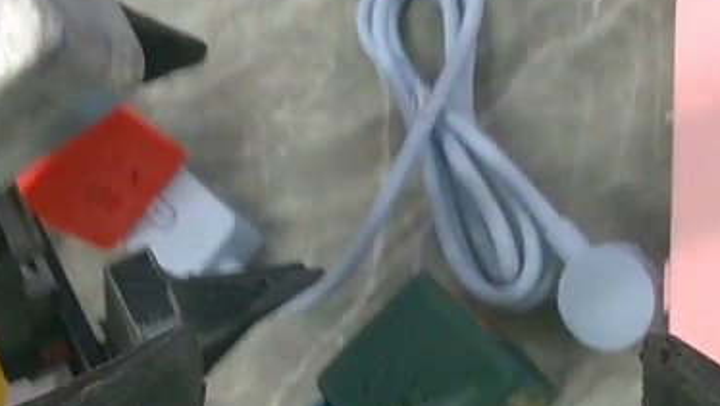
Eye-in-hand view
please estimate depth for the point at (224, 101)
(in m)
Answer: 0.44 m
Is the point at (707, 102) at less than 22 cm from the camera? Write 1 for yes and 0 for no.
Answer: 0
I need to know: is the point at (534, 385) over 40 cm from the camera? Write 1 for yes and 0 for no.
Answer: 0
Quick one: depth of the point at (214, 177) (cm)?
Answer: 42 cm
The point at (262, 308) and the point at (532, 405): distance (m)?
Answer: 0.11 m
